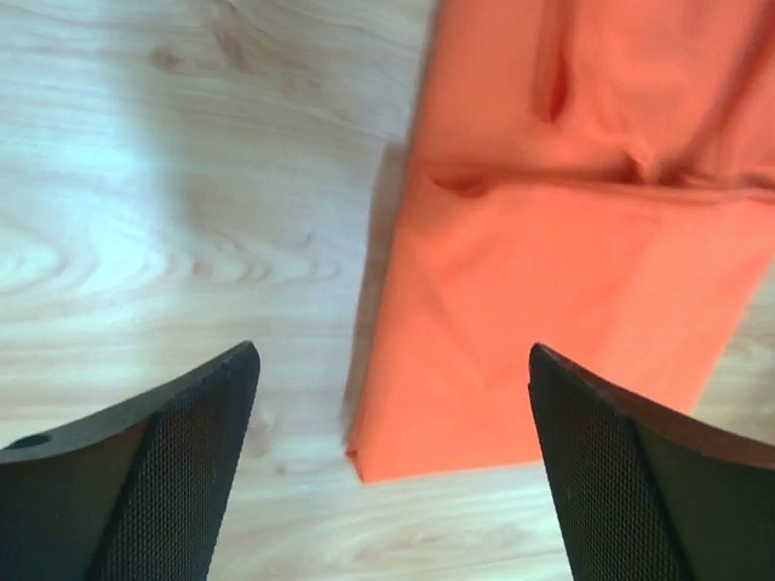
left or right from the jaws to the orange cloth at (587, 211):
right
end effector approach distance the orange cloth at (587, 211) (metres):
0.079
